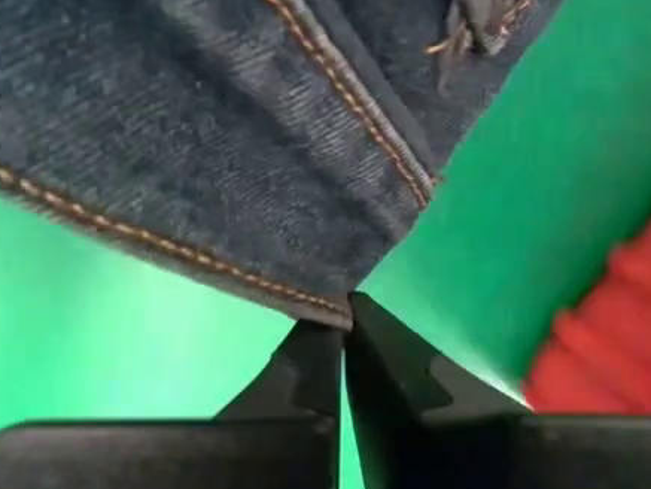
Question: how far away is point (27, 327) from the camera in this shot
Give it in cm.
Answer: 13.6

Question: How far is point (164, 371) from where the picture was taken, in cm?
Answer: 15.9

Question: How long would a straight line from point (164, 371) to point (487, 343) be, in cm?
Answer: 12.9

